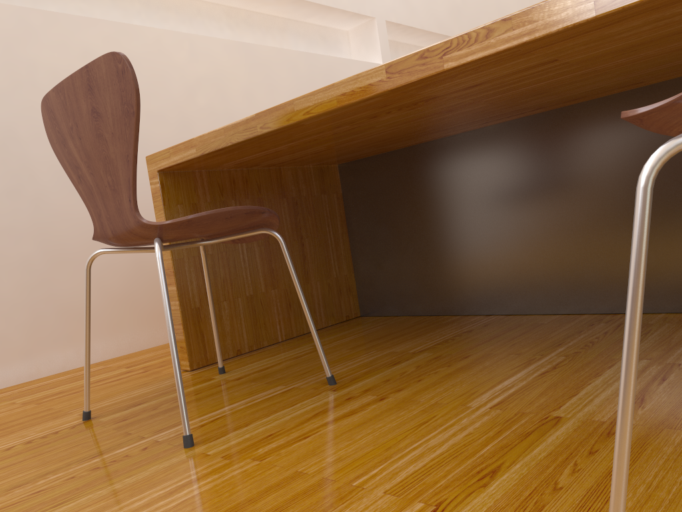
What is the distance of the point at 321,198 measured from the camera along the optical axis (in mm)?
2059

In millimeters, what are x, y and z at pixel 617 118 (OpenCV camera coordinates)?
(692, -344, 1478)

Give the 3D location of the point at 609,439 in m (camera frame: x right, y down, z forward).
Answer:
(0.36, 0.24, 0.78)

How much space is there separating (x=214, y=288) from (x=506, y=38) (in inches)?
43.7

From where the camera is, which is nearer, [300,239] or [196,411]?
[196,411]

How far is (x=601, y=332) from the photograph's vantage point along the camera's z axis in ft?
4.51

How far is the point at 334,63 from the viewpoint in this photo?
3031mm

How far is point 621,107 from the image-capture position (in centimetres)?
147

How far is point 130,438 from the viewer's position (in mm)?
1108

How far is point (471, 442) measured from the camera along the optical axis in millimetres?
842

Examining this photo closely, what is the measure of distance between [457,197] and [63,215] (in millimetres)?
1304

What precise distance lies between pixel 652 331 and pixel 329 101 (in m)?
0.87

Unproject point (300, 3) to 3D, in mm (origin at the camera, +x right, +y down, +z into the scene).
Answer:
(-204, -1258, 2947)

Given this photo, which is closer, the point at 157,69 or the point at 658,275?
the point at 658,275

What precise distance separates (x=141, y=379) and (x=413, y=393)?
0.86m

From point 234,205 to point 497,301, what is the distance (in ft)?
2.78

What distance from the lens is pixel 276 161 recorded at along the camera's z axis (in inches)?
70.0

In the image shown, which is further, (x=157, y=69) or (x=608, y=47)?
(x=157, y=69)

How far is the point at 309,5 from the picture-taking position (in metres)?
2.99

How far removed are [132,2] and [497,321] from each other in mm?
1984

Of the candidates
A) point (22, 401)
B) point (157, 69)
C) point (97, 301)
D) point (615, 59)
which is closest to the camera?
point (615, 59)

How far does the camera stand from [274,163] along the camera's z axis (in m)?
1.82

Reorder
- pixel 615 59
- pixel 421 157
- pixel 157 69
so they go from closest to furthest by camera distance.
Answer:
pixel 615 59 → pixel 421 157 → pixel 157 69
